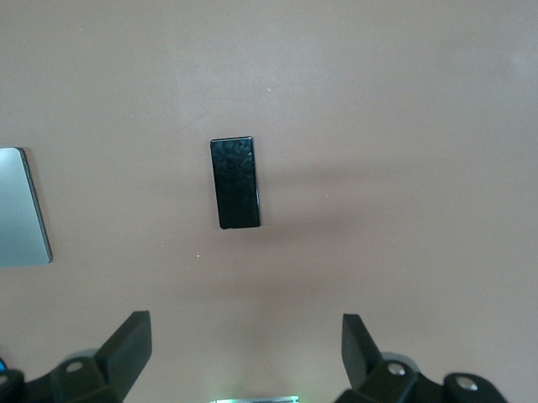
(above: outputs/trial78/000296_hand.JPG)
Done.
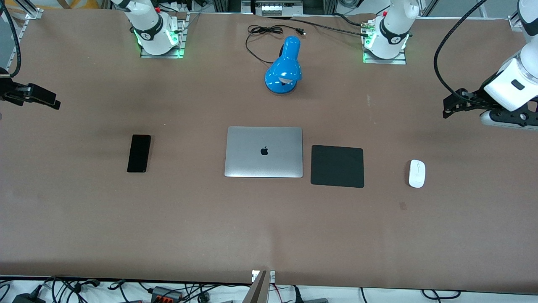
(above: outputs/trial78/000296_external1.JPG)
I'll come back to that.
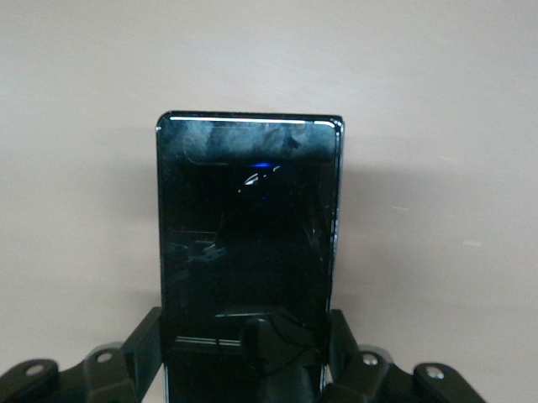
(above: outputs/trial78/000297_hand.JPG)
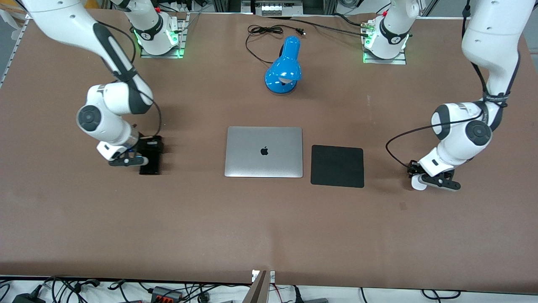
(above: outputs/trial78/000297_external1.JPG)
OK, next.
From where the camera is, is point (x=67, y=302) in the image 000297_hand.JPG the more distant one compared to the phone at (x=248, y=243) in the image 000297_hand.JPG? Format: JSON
{"estimate": true}

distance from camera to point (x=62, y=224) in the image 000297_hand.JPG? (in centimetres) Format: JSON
{"estimate_cm": 17.9}

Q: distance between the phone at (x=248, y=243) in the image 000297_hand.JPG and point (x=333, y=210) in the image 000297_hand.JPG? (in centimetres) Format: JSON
{"estimate_cm": 3.6}

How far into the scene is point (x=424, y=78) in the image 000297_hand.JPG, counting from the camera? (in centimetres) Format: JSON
{"estimate_cm": 15.5}

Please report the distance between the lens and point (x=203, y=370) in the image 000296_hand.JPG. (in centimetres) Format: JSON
{"estimate_cm": 65.6}

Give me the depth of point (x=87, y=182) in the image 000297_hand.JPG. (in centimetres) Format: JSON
{"estimate_cm": 17.4}

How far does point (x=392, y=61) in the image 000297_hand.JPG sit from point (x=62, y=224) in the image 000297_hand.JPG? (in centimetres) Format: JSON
{"estimate_cm": 19.3}

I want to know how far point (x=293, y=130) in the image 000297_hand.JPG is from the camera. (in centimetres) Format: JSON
{"estimate_cm": 12.1}

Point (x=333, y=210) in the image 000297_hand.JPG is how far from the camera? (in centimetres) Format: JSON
{"estimate_cm": 12.8}

